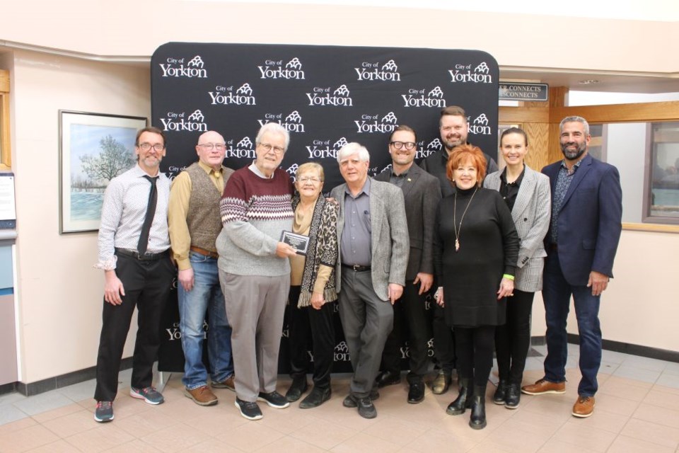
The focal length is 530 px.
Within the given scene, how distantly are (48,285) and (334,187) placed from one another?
2.16 m

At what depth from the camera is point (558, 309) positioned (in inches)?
141

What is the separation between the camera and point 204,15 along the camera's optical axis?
402cm

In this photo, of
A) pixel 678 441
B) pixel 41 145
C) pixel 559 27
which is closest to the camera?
pixel 678 441

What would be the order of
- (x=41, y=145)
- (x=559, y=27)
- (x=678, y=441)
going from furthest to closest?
1. (x=559, y=27)
2. (x=41, y=145)
3. (x=678, y=441)

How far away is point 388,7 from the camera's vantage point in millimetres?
4227

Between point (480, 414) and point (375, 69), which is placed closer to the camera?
point (480, 414)

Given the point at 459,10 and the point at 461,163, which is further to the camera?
the point at 459,10

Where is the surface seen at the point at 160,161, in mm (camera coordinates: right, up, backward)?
(-1209, 437, -3572)

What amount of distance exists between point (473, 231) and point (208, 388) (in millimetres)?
2074

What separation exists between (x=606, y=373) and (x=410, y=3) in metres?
3.43

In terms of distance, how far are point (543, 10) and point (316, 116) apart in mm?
2351

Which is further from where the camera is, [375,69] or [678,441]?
[375,69]

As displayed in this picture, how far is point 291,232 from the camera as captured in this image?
3.21 metres

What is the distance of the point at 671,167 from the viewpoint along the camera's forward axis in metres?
4.61

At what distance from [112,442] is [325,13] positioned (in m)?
3.33

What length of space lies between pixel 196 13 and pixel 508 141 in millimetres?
2496

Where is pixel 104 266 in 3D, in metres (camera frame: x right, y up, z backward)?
(-1.42, -0.24, -3.20)

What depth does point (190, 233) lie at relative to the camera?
3492 mm

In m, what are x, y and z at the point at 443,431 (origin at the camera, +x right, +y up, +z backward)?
(0.62, -1.22, -3.17)

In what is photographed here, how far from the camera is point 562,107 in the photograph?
4.78m

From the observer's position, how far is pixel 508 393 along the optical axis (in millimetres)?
3539

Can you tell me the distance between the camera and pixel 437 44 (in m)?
4.28
